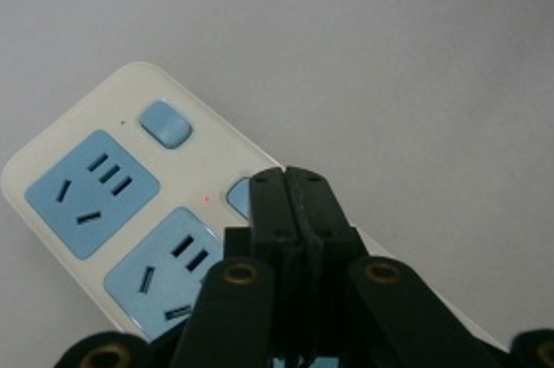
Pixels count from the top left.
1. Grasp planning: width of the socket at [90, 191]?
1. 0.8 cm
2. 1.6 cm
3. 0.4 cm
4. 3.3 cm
4. 3.3 cm
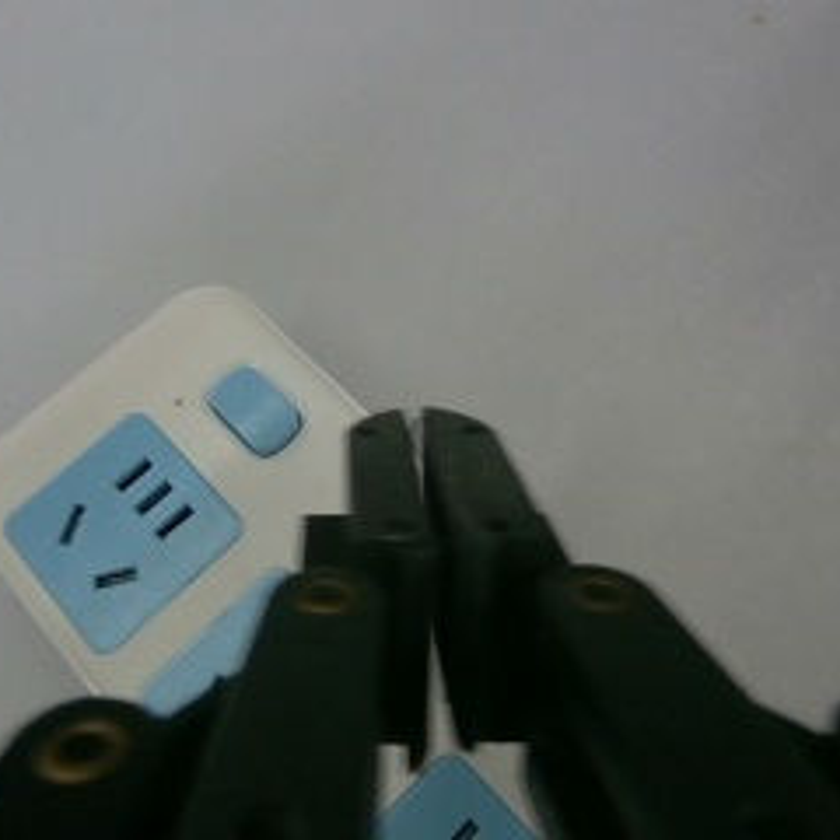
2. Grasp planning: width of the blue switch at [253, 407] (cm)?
1.2 cm
